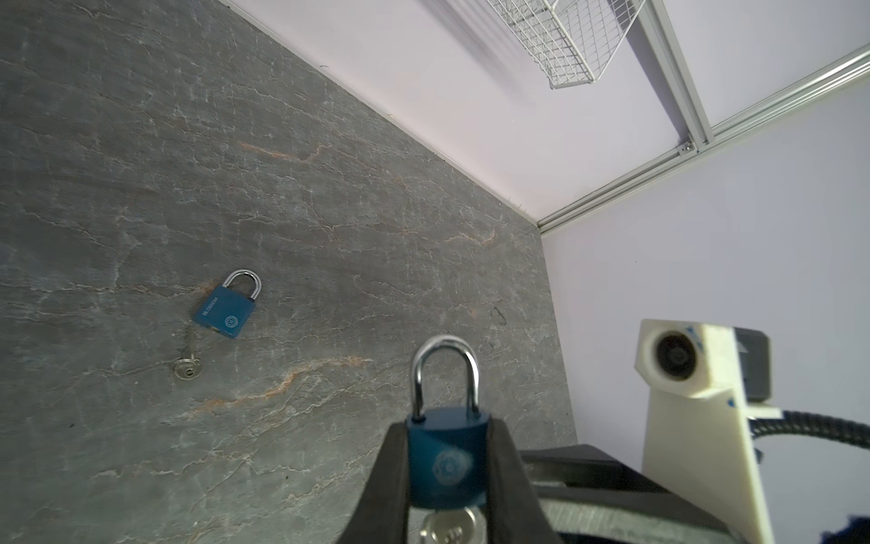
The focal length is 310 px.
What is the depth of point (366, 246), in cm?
43.6
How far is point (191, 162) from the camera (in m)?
0.318
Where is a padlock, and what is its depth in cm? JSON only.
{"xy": [445, 431], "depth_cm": 8.7}
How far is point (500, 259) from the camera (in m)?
0.669
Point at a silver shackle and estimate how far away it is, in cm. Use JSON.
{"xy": [243, 270], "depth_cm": 31.0}
